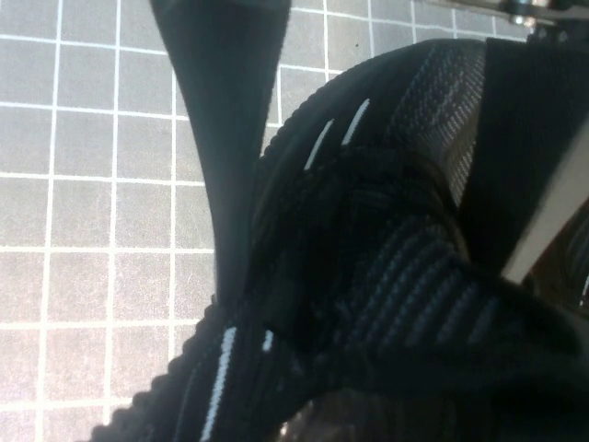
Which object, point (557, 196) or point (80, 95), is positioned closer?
point (557, 196)

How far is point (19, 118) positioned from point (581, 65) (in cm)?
35.0

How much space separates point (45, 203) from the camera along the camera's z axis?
1.194 feet

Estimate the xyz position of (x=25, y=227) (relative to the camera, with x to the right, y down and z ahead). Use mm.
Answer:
(-168, 0, 358)

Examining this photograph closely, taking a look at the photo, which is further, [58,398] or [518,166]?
[58,398]

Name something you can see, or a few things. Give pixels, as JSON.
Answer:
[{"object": "shoe", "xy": [386, 231]}]

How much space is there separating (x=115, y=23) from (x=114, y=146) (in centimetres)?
9.3

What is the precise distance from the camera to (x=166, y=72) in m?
0.40

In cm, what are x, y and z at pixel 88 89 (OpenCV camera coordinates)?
(-13.7, -9.5, 38.6)

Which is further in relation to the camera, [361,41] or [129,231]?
[361,41]

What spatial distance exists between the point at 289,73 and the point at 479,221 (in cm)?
31.8

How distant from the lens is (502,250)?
0.13 metres

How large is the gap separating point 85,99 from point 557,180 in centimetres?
33.9

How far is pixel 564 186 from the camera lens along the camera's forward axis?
0.12m

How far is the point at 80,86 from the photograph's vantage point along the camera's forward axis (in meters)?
0.39

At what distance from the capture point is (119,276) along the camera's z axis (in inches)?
14.46

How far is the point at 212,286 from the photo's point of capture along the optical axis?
382mm

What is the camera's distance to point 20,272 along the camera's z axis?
35.2 cm
